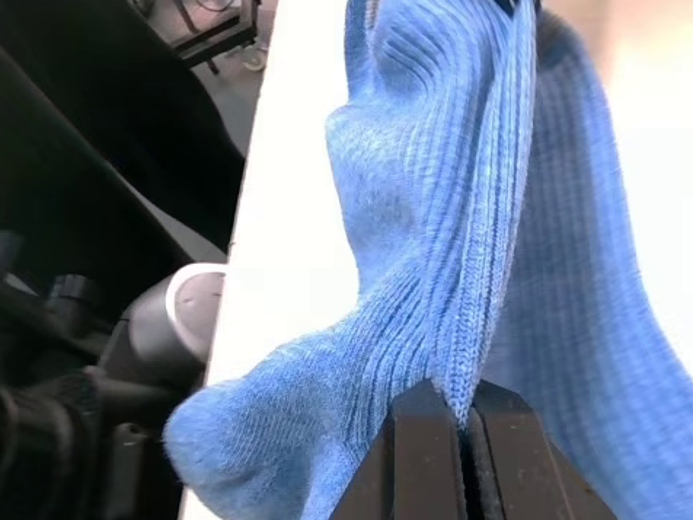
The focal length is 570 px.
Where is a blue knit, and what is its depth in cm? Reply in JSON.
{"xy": [463, 184], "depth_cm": 11.3}
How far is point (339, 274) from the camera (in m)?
0.180
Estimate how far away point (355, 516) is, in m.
0.066
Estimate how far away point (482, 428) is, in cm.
7.5
